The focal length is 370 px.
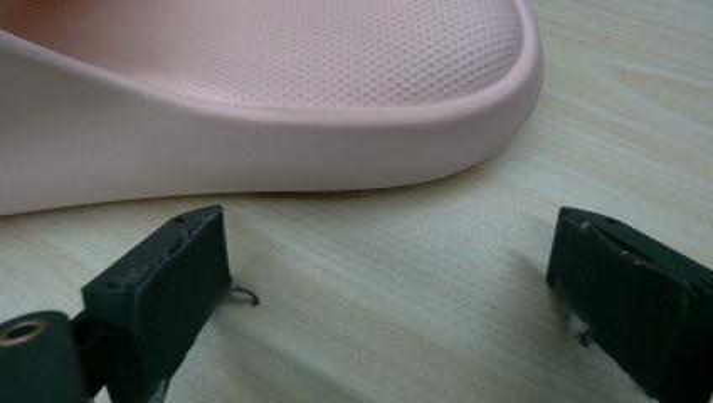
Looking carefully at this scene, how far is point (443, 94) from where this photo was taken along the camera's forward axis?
101 millimetres

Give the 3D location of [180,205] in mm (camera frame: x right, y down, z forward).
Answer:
(-57, 1, 119)

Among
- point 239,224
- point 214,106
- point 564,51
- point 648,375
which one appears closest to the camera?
point 648,375

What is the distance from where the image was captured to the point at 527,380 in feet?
0.310

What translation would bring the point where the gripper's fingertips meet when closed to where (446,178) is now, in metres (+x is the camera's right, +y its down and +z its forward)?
(0.022, -0.014, 0.011)

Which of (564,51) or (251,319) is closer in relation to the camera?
(251,319)

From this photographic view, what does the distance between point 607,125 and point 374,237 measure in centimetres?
9.8

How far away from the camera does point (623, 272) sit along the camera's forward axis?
0.220 ft

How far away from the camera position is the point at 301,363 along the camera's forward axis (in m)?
0.097

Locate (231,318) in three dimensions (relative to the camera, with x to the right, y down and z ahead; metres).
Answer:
(-0.035, 0.033, 0.102)

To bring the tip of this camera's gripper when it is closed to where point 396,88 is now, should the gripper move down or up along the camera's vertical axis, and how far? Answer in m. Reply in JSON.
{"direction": "up", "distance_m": 0.037}

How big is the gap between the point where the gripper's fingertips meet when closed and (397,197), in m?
0.012

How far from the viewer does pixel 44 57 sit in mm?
78

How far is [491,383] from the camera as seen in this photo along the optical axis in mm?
94

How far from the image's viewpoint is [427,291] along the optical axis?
10.6 cm

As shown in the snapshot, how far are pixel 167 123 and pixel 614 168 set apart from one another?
141 mm

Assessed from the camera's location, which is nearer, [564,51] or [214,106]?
[214,106]

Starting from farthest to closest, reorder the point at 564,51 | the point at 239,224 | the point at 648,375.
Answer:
the point at 564,51, the point at 239,224, the point at 648,375

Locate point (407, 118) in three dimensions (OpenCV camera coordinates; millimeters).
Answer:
(14, -22, 98)

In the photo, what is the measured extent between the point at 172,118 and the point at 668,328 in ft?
0.363

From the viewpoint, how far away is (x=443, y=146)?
10.6 centimetres

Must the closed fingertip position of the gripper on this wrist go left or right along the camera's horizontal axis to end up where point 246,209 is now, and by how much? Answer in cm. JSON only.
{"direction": "left", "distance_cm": 4.4}

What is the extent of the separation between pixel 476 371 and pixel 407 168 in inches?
2.30

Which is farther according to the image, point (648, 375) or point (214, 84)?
point (214, 84)

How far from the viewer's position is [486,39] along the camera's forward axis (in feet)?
0.347

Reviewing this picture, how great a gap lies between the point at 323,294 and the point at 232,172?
44 millimetres

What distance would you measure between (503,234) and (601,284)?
4.2 centimetres
